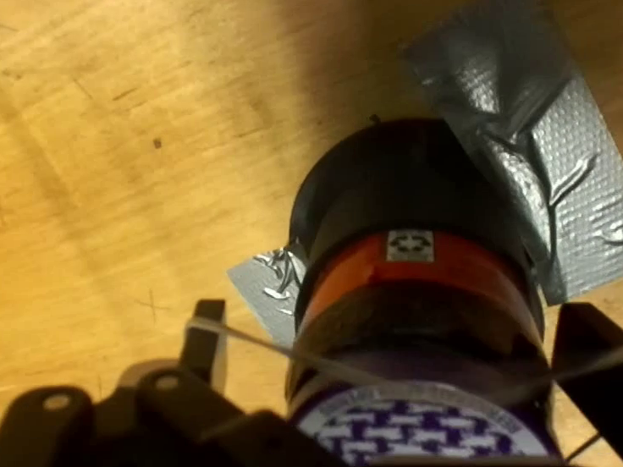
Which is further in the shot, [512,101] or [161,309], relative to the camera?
[161,309]

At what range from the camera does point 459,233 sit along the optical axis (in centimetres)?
19.6

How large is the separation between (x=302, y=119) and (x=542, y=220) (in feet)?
0.340

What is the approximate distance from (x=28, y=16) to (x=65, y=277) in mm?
125

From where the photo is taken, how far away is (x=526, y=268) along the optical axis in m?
0.207

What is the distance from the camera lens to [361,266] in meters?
0.188

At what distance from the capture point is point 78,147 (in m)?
0.272

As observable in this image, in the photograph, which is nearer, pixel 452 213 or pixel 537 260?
pixel 452 213

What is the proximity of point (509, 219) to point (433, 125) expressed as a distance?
0.150 feet

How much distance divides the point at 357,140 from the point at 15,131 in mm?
154

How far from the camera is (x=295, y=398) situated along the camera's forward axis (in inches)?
6.48

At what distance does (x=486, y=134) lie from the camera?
0.792 feet

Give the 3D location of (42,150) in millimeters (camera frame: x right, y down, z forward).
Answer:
(-122, -38, 275)

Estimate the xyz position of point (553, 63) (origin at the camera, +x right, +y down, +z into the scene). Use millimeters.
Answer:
(86, -61, 228)

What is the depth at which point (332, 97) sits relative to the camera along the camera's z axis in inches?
9.66

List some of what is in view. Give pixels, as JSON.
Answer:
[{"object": "thin pale elastic", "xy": [259, 339]}]

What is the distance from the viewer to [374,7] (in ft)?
0.749

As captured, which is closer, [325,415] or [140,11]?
[325,415]
